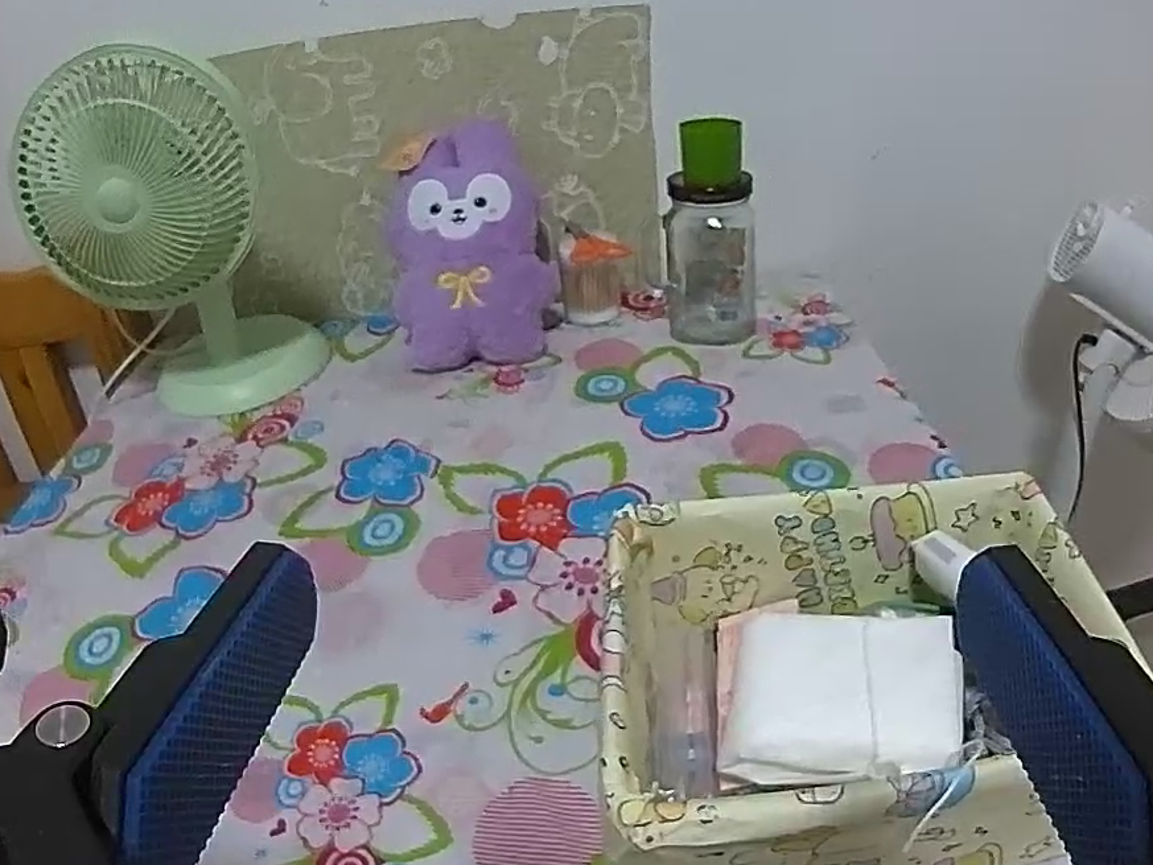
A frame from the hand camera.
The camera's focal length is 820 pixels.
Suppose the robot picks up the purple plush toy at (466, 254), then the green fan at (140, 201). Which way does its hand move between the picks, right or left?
Left.
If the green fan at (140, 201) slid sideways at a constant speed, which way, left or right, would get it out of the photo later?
Right.
